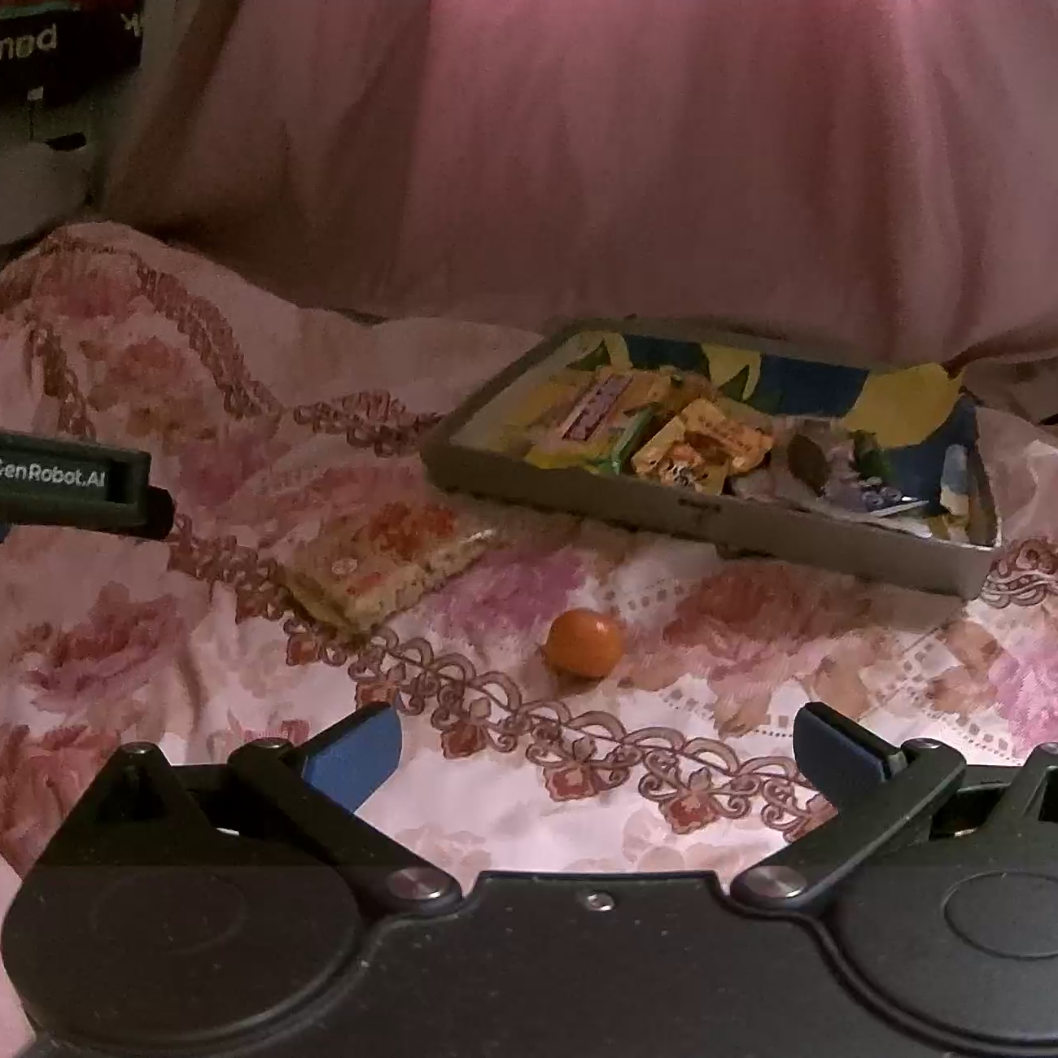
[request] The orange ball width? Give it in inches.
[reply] I'd say 1.3 inches.
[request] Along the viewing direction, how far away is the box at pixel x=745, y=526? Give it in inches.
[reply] Roughly 12.7 inches.
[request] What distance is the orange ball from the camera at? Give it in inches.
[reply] 10.4 inches or so.
